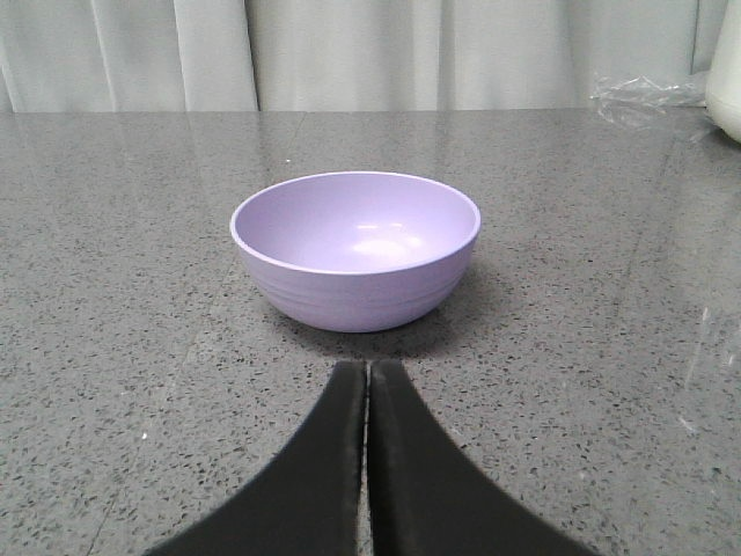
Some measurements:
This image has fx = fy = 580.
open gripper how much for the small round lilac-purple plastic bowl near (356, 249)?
4.5 inches
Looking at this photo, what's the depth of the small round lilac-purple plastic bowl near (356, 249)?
14.4 inches
